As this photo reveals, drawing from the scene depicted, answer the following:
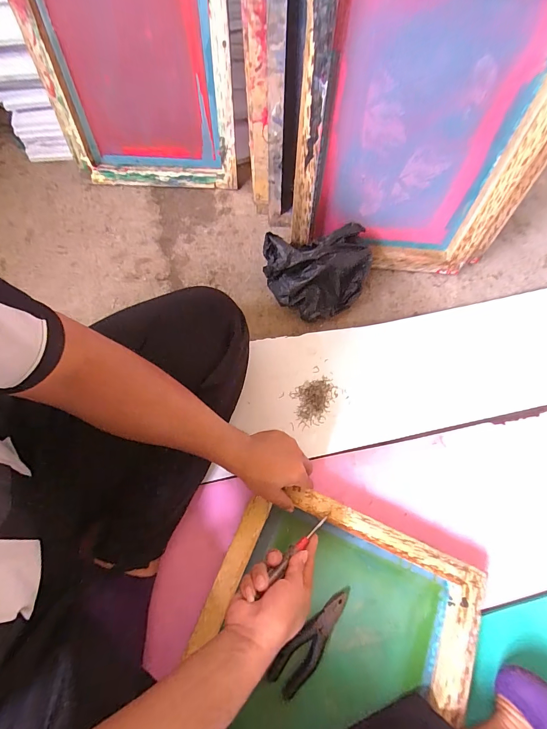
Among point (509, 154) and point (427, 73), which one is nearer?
point (427, 73)

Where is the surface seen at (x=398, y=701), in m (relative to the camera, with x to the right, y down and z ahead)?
(0.172, 0.460, 0.441)

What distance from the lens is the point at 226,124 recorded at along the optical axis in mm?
682

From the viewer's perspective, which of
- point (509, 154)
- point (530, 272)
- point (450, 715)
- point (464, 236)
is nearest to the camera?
point (450, 715)

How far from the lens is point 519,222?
75.7 centimetres

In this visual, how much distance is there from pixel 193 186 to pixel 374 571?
85.6 cm

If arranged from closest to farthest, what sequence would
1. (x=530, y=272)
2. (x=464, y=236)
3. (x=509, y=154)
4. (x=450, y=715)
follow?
(x=450, y=715)
(x=509, y=154)
(x=464, y=236)
(x=530, y=272)

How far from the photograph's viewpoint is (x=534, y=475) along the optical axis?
0.567 m

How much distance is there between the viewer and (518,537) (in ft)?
1.774

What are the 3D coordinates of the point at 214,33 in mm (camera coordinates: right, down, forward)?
(-99, -568, 584)

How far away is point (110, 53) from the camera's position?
0.718 meters

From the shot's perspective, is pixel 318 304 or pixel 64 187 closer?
pixel 318 304

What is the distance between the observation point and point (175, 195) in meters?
0.792

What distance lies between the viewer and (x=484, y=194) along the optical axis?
1.859ft

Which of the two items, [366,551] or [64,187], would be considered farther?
[64,187]

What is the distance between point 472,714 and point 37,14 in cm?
122.7

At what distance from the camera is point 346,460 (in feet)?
1.869

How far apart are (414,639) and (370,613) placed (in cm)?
6.8

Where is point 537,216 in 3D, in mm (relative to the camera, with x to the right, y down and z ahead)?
(618, -344, 756)

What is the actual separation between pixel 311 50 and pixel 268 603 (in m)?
0.669

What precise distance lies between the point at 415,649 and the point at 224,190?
932mm

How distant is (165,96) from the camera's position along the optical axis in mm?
823

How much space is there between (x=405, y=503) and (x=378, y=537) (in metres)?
0.084
